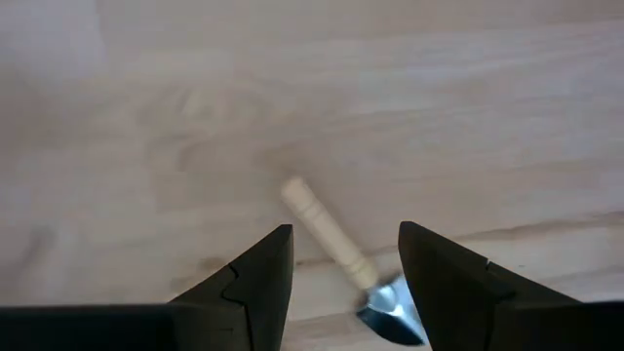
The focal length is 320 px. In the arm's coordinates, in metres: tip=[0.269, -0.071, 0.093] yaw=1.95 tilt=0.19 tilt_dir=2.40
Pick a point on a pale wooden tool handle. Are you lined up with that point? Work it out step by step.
Pale wooden tool handle: pixel (299, 199)
Spot straight below the gripper: (303, 165)
Error right in the picture ≈ -0.003 m
Error up in the picture ≈ -0.024 m
Picture right, in the arm's axes = (cos(yaw), sin(yaw)) = (cos(1.95), sin(1.95)) = (-0.370, 0.929)
Picture up, in the arm's axes = (-sin(yaw), cos(yaw)) = (-0.929, -0.370)
Move = error right × picture right + error up × picture up = -0.003 × (-0.370, 0.929) + (-0.024) × (-0.929, -0.370) = (0.023, 0.006) m
Goal = tip + move = (0.269, -0.071) + (0.023, 0.006) = (0.292, -0.065) m
Length of the move = √(0.023² + 0.006²) = 0.024 m
Lined up (within 0.02 m)? 0.024 ≥ 0.02, so no
